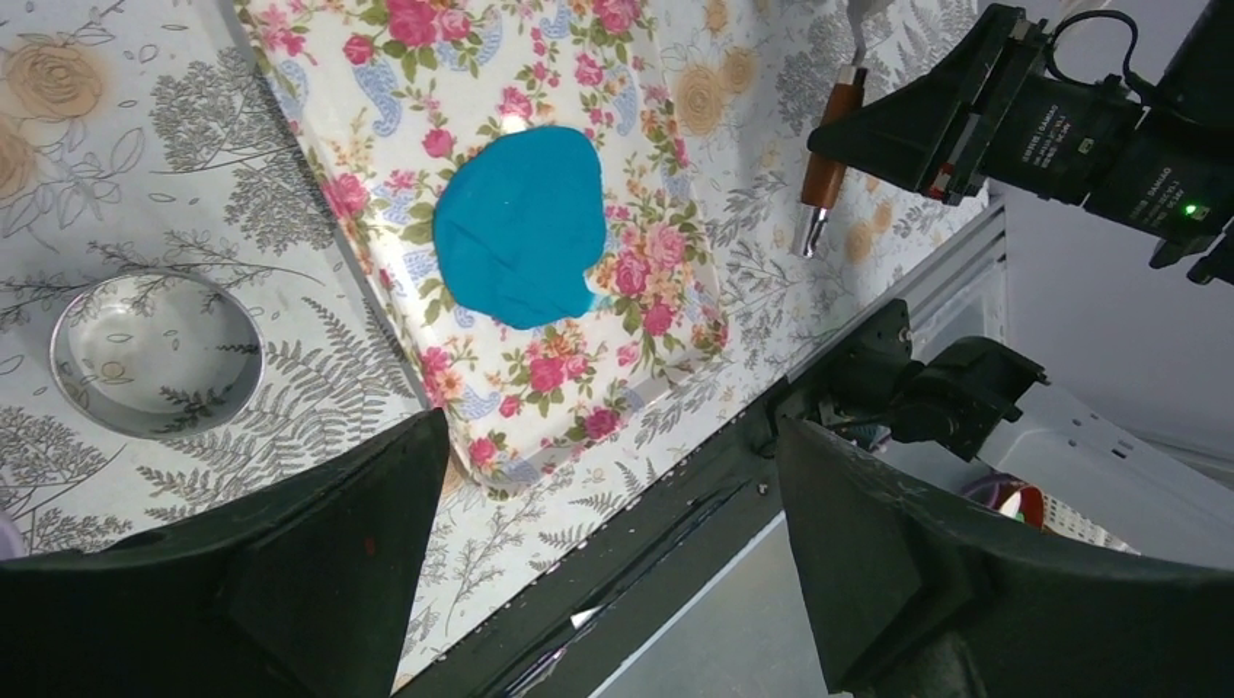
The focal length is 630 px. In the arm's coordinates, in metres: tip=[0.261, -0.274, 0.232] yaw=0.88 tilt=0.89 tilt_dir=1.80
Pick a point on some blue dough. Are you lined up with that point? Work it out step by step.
Blue dough: at (520, 207)
Where the gripper would land, going straight down: (361, 321)
Error right in the picture ~ 0.088 m
Error up in the picture ~ 0.058 m
Picture right, in the arm's axes = (cos(yaw), sin(yaw)) = (cos(0.88), sin(0.88)) = (0.637, 0.771)
Picture up, in the arm's axes = (-sin(yaw), cos(yaw)) = (-0.771, 0.637)
Move = error right * picture right + error up * picture up = 0.088 * (0.637, 0.771) + 0.058 * (-0.771, 0.637) = (0.011, 0.105) m
New position = tip + move = (0.261, -0.274) + (0.011, 0.105) = (0.272, -0.169) m
Length of the move = sqrt(0.011**2 + 0.105**2) = 0.106 m
Lined up (within 0.02 m)? 0.106 >= 0.02, so no
